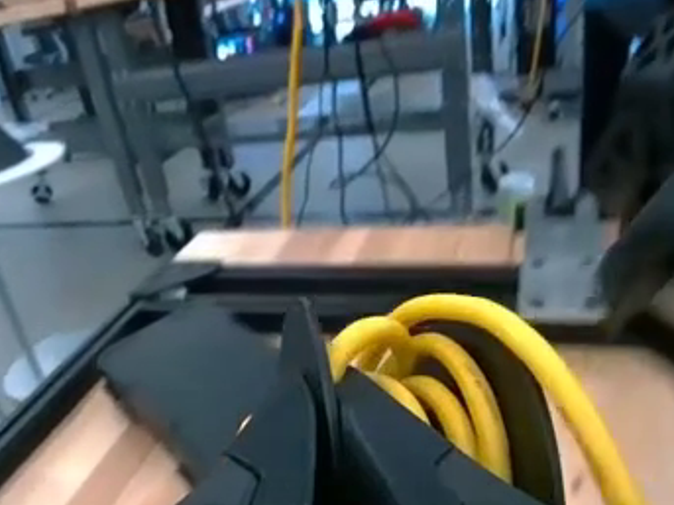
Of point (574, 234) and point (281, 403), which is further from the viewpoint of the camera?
point (574, 234)

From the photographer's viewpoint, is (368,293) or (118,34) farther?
(118,34)

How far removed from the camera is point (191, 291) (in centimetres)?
51.4

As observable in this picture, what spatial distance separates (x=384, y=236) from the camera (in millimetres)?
582

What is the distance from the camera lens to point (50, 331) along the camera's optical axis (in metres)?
2.040

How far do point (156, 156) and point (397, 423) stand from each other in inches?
96.75

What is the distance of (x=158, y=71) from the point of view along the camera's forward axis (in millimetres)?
2181

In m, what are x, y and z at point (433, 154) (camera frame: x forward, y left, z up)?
(2.329, -0.329, 0.342)

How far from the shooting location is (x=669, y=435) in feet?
1.083

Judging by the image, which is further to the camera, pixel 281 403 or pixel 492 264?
pixel 492 264

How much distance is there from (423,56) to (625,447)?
1.601m

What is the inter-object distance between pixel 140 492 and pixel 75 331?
1.852m

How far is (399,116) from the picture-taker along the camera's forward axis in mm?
1978

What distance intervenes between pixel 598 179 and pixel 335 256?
0.238m

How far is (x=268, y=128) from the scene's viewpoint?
2401mm

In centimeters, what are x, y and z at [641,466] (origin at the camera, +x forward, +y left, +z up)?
(31.4, -14.3, -10.2)

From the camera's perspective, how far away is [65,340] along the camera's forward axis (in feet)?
6.257

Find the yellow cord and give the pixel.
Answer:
(472, 384)
